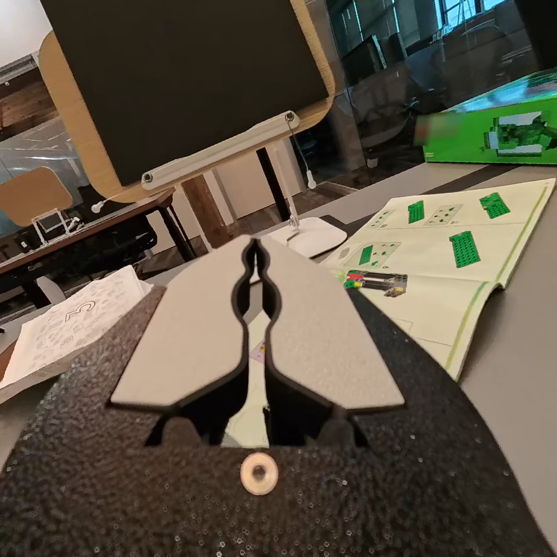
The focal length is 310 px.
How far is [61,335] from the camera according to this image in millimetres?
349

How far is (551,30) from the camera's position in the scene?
98.6 centimetres

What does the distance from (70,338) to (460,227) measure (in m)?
0.437

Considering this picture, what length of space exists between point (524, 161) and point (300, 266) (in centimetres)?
44.8

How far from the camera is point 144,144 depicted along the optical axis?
0.366 metres

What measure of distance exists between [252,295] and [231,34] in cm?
32.6

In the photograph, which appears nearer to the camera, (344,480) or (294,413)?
(344,480)

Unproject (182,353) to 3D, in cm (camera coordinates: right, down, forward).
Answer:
(-2.4, 1.8, 7.4)

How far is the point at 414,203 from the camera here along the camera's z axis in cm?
42.7

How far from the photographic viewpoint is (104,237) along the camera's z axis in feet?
5.243

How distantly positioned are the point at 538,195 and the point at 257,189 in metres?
3.675

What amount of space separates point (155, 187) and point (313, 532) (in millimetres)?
394

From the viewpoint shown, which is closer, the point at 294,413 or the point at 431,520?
the point at 431,520

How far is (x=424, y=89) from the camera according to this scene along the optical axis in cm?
320.0

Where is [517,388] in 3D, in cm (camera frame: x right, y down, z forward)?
(12.0, 5.5, 17.0)

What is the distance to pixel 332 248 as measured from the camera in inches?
15.70

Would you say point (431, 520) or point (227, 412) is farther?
point (227, 412)

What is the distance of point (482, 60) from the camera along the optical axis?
300.8cm

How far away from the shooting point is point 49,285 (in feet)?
6.772

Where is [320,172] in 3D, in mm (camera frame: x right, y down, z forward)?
(537, -1436, 4064)

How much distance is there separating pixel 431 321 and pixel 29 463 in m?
0.215
